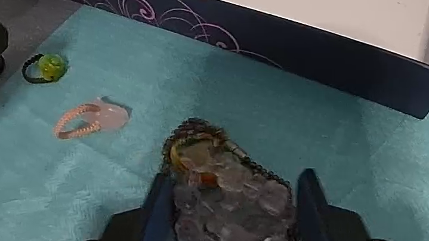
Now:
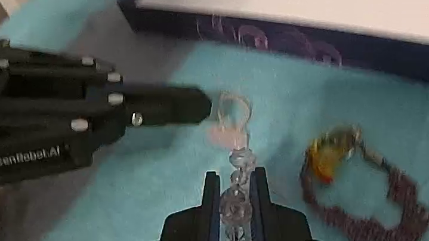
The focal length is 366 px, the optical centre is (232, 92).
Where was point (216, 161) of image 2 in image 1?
[73, 155]
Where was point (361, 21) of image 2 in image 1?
[271, 4]
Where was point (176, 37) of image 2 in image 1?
out of view
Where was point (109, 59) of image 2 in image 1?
out of view
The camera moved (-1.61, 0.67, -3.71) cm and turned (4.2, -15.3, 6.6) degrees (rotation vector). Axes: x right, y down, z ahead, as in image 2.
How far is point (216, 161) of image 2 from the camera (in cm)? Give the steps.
Same point in image 1: (73, 155)
Lens distortion: too large to triangulate
Estimated depth: about 19.5 cm
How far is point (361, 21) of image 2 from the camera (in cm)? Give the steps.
Same point in image 1: (271, 4)
Lens distortion: too large to triangulate
Estimated depth: about 23.2 cm
